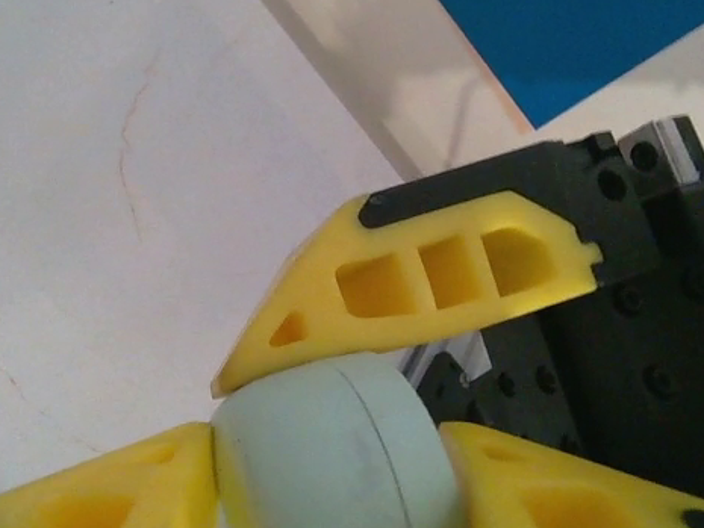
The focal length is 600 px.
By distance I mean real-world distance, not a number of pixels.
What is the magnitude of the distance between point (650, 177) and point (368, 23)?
605mm

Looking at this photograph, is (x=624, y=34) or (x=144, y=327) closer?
(x=144, y=327)

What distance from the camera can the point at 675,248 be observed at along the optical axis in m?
0.107

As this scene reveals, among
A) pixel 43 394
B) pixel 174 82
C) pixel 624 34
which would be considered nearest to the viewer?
pixel 43 394

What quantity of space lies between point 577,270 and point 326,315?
0.136ft

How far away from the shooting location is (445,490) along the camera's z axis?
0.247 ft

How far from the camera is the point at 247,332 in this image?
95mm

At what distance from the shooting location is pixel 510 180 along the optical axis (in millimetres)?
99

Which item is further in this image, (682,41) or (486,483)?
(682,41)

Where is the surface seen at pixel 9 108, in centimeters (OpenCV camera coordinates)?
(-22.1, -10.1, 36.7)

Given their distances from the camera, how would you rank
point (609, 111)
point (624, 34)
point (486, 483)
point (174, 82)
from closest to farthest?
point (486, 483) < point (174, 82) < point (624, 34) < point (609, 111)

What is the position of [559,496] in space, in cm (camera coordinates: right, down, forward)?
(2.4, 2.8, 7.3)

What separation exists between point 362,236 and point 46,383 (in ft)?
0.945

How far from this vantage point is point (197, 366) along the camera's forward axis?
0.388 m

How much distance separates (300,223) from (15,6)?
0.270m

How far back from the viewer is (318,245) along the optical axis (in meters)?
0.096

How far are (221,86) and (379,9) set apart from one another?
0.233 metres

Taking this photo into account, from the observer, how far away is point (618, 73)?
58.5 centimetres

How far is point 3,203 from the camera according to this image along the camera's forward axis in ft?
1.115

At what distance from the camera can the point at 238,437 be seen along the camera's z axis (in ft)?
0.262

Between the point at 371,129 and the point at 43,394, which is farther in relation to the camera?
the point at 371,129

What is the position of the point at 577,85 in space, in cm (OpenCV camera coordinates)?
(22.9, -18.2, 60.6)

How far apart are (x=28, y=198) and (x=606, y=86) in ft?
1.744
